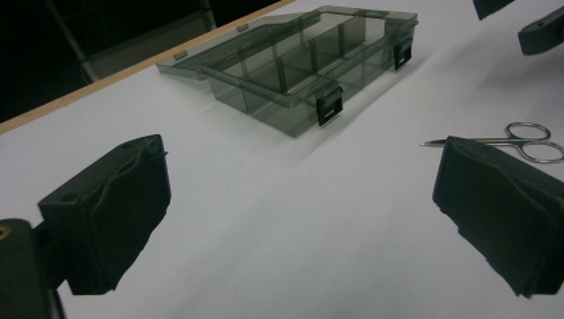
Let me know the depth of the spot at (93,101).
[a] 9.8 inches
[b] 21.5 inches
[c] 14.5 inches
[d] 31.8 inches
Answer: c
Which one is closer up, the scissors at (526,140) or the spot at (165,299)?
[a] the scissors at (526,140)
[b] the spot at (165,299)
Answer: b
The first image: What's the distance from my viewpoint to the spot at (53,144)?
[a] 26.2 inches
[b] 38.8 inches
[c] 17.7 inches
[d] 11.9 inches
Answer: d
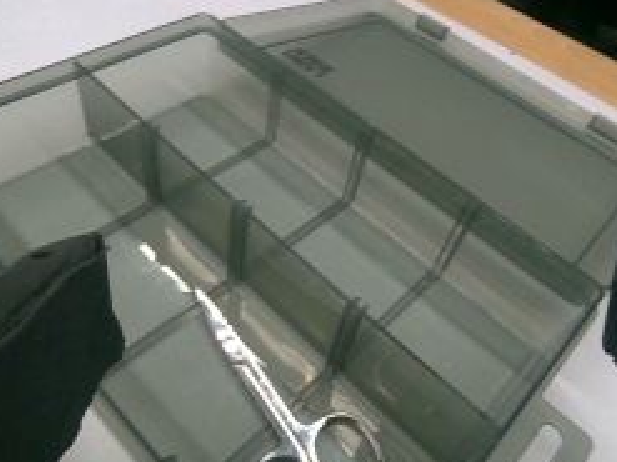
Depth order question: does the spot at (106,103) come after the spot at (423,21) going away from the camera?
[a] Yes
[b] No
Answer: b
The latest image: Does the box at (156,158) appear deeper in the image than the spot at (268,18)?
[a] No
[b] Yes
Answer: a
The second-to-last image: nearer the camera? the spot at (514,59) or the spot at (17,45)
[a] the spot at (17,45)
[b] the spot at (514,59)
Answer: b
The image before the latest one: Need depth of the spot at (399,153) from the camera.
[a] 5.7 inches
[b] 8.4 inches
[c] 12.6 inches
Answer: b
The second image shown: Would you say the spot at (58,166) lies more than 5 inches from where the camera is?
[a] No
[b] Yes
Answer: b
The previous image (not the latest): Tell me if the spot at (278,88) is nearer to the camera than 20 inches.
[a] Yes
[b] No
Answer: a
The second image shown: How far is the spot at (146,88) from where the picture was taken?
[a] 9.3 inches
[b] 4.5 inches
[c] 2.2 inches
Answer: a
